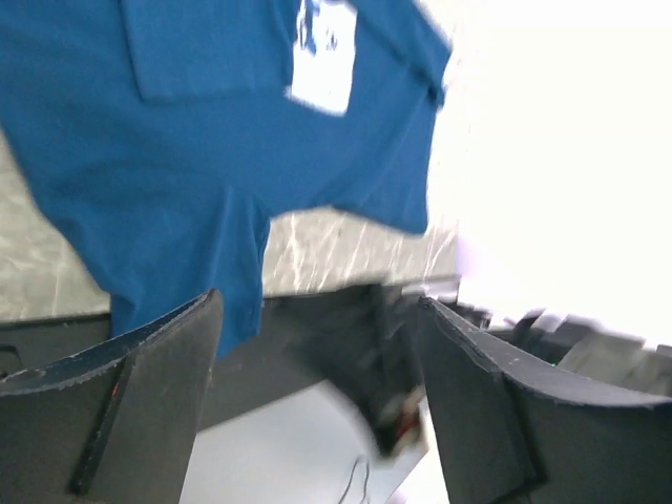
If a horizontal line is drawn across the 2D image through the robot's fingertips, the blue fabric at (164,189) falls above it.
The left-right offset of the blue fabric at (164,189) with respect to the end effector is 129 mm to the left.
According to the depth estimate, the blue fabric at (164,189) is 320 mm from the camera.
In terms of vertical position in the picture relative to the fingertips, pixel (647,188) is further up.
